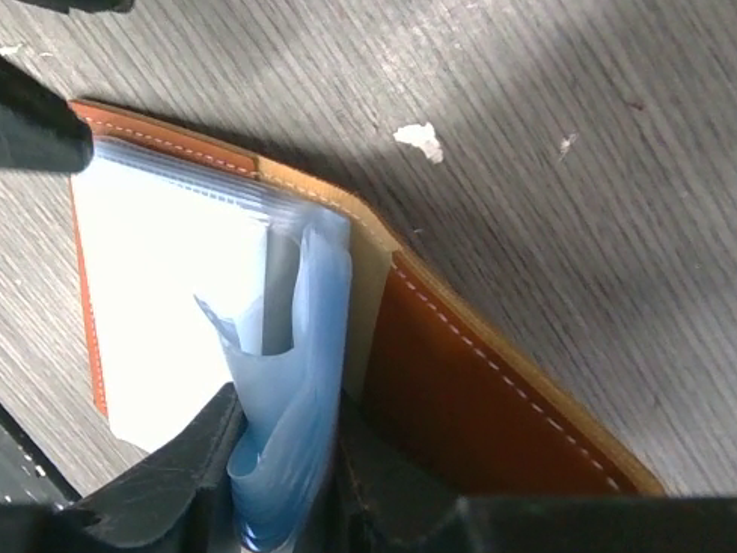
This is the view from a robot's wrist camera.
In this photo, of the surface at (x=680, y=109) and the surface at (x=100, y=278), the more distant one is the surface at (x=100, y=278).
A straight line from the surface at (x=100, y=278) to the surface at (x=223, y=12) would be 7.3 cm long.
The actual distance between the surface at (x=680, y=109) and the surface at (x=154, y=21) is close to 10.5 cm.
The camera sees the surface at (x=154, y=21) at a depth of 14.0 cm.
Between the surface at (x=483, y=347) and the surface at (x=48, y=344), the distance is 15.7 cm.
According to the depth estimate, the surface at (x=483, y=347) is 10.6 cm from the camera.
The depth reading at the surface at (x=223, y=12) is 13.5 cm.
